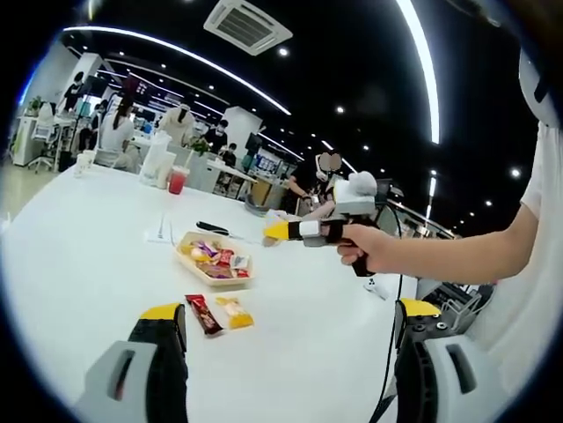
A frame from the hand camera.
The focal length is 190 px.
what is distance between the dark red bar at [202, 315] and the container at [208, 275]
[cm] Roughly 12.2 centimetres.
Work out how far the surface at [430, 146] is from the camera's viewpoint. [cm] Around 275.8 centimetres.
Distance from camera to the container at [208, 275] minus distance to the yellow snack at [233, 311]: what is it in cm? My estimate is 6.9 centimetres.
